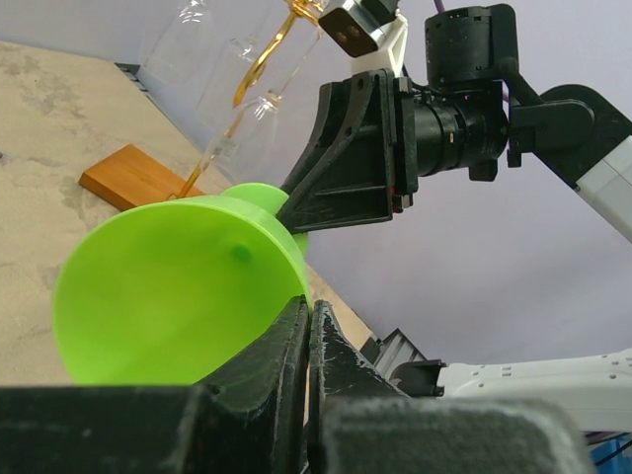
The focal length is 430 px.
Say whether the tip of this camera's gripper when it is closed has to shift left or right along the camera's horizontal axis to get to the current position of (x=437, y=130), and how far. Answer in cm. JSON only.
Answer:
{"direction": "right", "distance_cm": 9.0}

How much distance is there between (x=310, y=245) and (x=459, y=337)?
310mm

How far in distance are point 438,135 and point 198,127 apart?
0.64 meters

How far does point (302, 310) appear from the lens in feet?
0.44

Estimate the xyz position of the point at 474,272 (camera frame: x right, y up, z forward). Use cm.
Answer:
(25.8, -5.7, 67.8)

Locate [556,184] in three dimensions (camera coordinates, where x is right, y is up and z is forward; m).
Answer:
(0.350, 0.077, 0.600)

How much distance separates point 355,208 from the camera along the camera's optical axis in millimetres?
294

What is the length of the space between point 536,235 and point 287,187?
0.48m

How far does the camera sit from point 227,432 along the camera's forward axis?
1.68 inches

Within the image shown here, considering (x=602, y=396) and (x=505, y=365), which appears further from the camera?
(x=505, y=365)

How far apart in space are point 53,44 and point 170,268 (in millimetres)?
758

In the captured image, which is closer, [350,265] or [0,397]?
[0,397]

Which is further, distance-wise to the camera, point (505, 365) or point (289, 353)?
point (505, 365)

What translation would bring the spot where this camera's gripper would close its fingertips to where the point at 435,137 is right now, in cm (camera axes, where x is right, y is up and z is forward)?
(8.9, 9.7, 15.5)

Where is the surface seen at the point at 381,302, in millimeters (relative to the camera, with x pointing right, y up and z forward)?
(119, -118, 759)

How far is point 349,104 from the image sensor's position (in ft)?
0.94

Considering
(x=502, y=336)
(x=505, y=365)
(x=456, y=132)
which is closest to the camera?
(x=456, y=132)

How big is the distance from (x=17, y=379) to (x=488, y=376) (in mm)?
410

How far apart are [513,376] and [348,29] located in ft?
1.10

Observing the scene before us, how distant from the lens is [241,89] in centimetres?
49.7

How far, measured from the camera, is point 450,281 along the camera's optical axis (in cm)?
69.8

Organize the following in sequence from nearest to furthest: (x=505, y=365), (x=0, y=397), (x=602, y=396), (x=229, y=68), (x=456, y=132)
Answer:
1. (x=0, y=397)
2. (x=456, y=132)
3. (x=602, y=396)
4. (x=505, y=365)
5. (x=229, y=68)

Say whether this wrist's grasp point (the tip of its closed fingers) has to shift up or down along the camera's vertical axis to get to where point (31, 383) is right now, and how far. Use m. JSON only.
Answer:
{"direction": "down", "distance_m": 0.092}

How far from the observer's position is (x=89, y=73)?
740mm

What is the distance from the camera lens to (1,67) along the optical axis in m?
0.60

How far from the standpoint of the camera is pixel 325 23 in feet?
0.95

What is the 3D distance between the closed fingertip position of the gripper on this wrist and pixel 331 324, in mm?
30
